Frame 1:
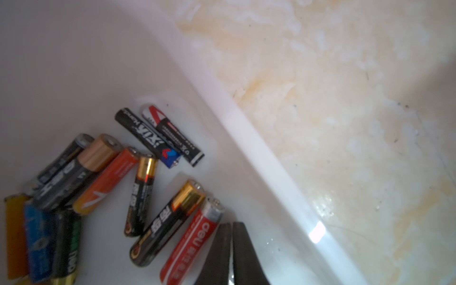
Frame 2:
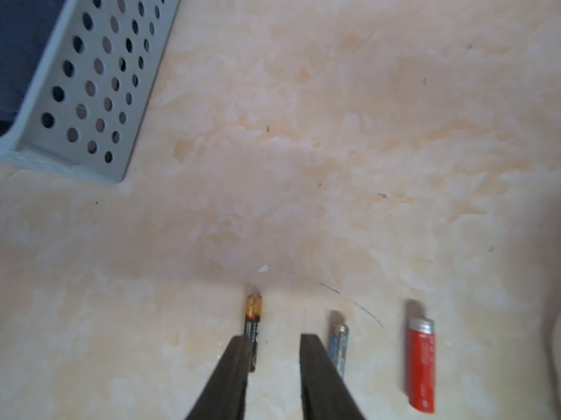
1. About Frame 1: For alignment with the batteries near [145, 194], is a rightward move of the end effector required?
no
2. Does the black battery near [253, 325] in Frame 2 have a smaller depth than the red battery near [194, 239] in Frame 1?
no
